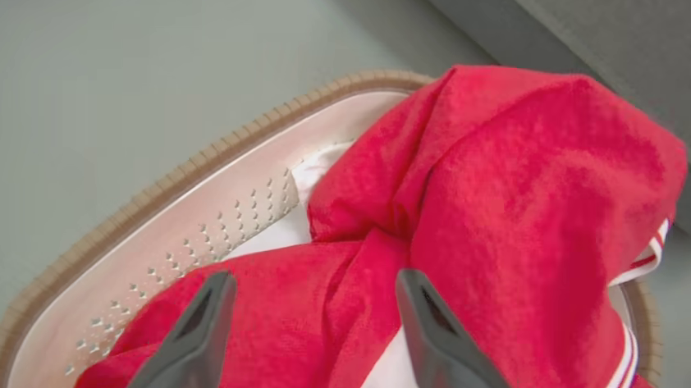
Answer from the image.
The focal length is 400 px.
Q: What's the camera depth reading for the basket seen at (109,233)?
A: 17.9 centimeters
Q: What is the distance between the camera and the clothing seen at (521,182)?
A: 19.0 centimeters
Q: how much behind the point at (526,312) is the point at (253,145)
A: 4.8 centimeters
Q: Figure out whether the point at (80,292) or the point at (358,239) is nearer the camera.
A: The point at (80,292)
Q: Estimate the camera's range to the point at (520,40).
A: 39.7 centimeters
